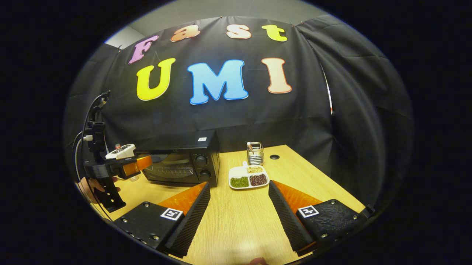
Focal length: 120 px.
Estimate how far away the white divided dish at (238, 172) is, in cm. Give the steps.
Actual size ≈ 15.6 cm
Edges: (228, 175), (268, 175)
Size in the image = 268 - 228 = 40 px
Distance = focal length * actual size / size in the image = 120 * 15.6 / 40 = 46.8 cm
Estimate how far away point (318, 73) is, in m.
0.600
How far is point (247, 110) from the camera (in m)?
0.631
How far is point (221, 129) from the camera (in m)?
0.644
